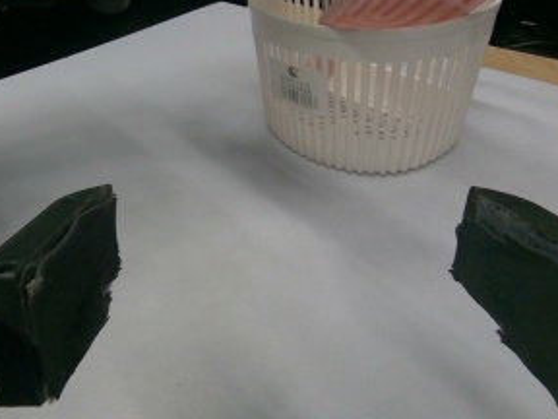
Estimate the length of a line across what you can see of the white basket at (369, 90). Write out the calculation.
True span ≈ 13.5 cm
Edges: (259, 57), (472, 88)
Span in the image = √((472 - 259)² + (88 - 57)²) = 215 px
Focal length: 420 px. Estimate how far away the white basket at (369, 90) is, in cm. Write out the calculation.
Depth = focal length · true span / span in the image = 420 · 13.5 / 215 = 26.4 cm
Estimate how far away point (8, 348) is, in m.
0.064
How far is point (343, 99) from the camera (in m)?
0.249
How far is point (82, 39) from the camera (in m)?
0.620
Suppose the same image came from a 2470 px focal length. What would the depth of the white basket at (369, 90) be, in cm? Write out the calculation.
Depth = focal length · true span / span in the image = 2470 · 13.5 / 215 = 155.1 cm
